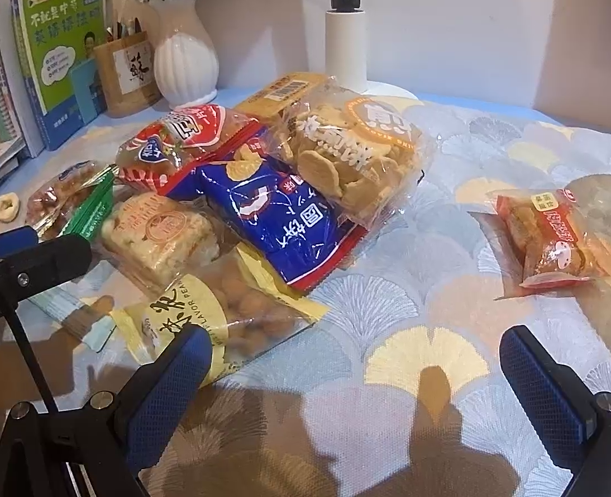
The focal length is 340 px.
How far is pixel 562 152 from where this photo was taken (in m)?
0.257

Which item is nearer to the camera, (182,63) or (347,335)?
(347,335)

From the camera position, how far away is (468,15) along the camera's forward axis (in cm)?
31.5

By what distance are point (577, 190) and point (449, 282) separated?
16.6 cm

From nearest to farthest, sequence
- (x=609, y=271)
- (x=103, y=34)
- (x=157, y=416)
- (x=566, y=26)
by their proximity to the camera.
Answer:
(x=157, y=416)
(x=609, y=271)
(x=566, y=26)
(x=103, y=34)

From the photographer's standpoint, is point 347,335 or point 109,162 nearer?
point 347,335

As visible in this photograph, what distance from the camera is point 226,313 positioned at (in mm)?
144

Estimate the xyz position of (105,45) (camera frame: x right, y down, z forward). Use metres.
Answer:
(-0.308, -0.284, 0.376)

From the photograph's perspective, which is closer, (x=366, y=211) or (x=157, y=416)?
(x=157, y=416)

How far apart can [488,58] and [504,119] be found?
0.125 m

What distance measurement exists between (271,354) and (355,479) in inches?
2.73

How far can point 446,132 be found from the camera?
281 mm

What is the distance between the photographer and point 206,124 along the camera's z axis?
23.3cm

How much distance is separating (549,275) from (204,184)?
0.186 metres

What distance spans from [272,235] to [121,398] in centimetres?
11.3

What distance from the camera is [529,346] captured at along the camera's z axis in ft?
0.277

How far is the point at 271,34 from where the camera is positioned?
0.409 meters

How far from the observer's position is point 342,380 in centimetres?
14.4

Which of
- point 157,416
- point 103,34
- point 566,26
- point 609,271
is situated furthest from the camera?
point 103,34

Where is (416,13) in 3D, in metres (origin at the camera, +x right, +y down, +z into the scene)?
(0.128, -0.291, 0.336)

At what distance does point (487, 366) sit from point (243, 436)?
0.114 meters

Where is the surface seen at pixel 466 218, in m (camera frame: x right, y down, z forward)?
(0.106, -0.019, 0.209)

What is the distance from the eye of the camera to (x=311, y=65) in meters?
0.427
